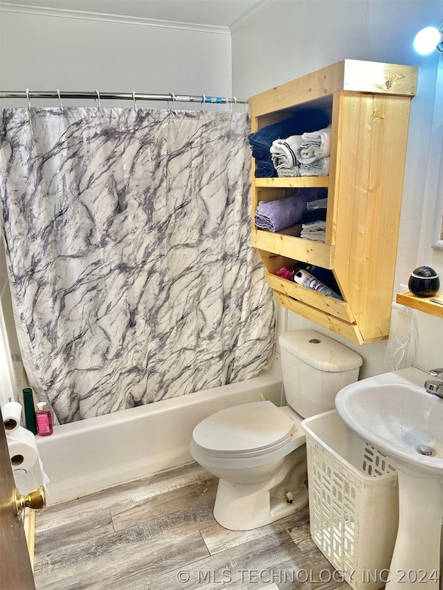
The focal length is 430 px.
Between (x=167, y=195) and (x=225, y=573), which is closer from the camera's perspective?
(x=225, y=573)

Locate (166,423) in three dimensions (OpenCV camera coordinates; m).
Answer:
(-0.28, 0.66, 2.21)

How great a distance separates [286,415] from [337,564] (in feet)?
1.99

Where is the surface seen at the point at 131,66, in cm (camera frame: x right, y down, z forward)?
(-50, -126, 237)

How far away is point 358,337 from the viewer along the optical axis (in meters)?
1.68

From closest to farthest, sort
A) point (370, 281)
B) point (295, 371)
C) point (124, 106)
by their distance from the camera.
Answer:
point (370, 281) < point (295, 371) < point (124, 106)

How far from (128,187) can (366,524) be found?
1637mm

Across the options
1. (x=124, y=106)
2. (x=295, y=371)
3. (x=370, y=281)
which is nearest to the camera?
(x=370, y=281)

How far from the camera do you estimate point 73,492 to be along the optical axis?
6.82ft

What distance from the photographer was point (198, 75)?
252 centimetres

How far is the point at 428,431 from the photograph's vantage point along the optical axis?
142 cm

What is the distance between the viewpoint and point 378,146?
1.51 m

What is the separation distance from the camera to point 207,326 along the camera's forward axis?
227 centimetres

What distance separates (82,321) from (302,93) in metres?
1.37

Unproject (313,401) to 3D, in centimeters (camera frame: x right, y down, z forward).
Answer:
(41, 47, 190)

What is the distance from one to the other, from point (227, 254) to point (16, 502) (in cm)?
152

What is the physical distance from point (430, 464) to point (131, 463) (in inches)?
59.5

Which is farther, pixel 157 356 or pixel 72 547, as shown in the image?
pixel 157 356

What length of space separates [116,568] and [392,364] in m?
1.37

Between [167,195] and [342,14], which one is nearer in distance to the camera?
[342,14]

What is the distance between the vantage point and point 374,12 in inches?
60.9

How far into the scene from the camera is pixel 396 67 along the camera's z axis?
1.43 m

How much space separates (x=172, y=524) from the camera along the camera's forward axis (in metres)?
1.92
